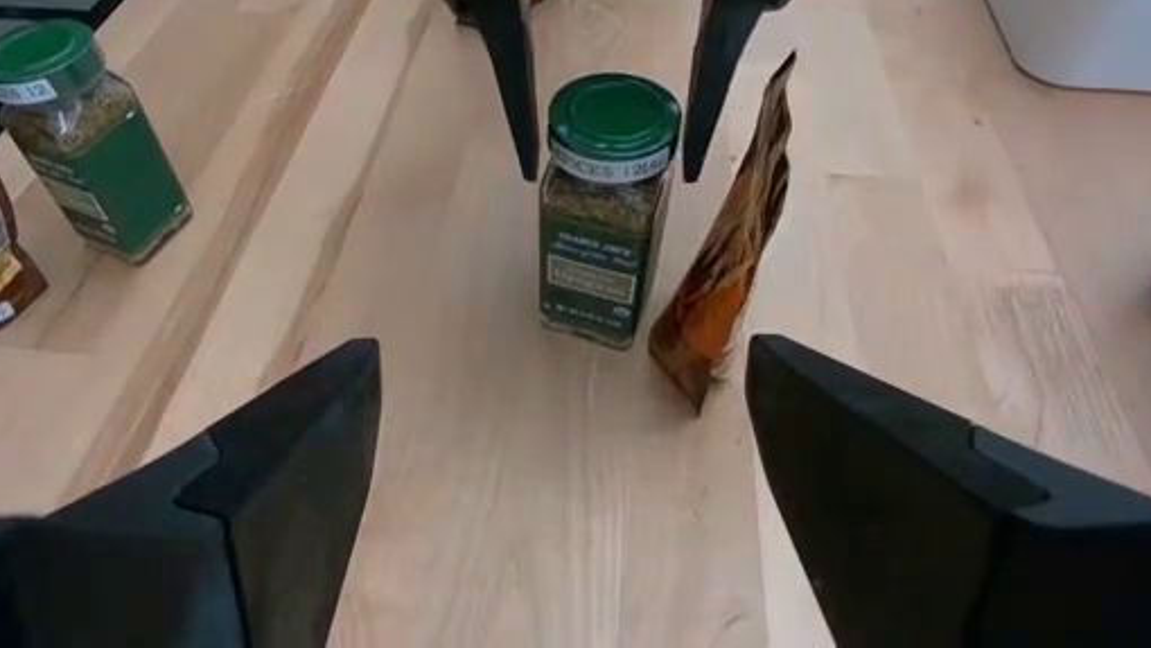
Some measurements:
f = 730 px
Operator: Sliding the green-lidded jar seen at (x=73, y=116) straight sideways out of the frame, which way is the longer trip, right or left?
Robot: Right.
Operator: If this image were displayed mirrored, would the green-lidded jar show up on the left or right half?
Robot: Right.
